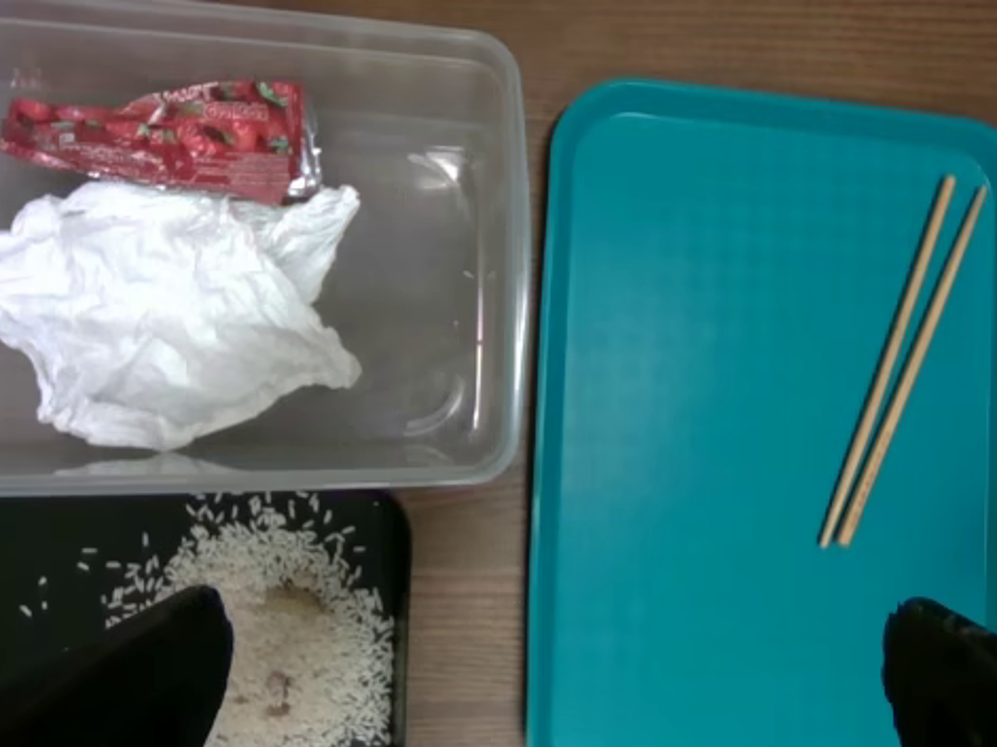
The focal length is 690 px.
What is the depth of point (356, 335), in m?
0.369
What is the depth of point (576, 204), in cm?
39.1
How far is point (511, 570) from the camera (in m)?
0.380
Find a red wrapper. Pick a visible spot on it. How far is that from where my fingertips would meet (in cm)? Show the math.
Where the fingertips would meet: at (553, 626), depth ≈ 9.5 cm
Red wrapper: at (212, 136), depth ≈ 32.0 cm
Forward = object depth - fingertip depth = 32.0 - 9.5 = 22.5 cm
Right of the fingertips ≈ -16.2 cm
Down from the fingertips ≈ -14.9 cm
Total distance = √(forward² + right² + down²) = √(22.5² + (-16.2)² + (-14.9)²) = 31.5 cm
